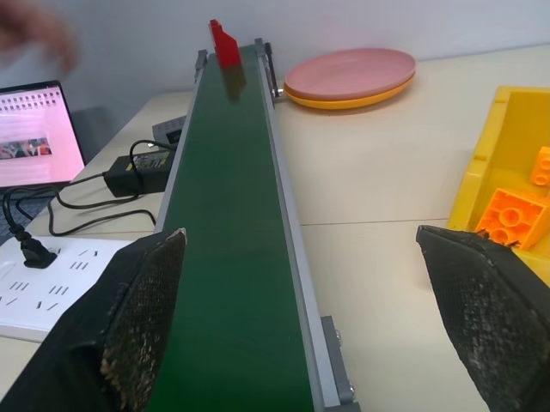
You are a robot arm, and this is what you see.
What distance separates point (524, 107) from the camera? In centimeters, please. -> I'd estimate 30.2 cm.
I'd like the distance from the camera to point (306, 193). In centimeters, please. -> 36.6 cm, roughly.
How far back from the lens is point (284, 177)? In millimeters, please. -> Approximately 266 mm.
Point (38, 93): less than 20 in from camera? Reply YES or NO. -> NO
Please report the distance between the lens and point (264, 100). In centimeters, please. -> About 40.2 cm from the camera.
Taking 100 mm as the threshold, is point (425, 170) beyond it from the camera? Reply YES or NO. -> YES
